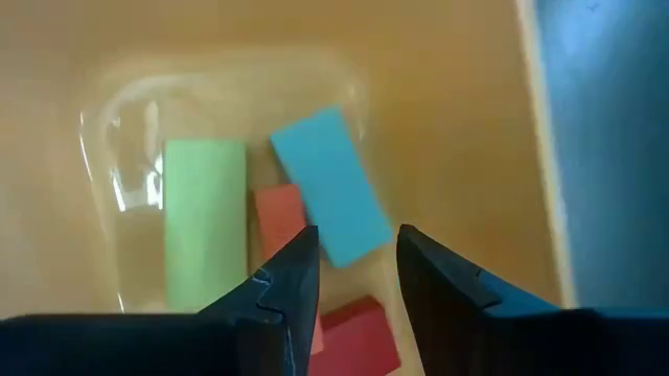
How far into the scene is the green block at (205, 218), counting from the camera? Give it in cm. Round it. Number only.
12

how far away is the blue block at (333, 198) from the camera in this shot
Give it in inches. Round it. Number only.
5

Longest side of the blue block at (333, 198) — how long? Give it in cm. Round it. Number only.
5

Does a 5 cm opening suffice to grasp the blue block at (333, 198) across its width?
Yes

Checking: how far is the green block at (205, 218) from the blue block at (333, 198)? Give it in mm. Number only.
45

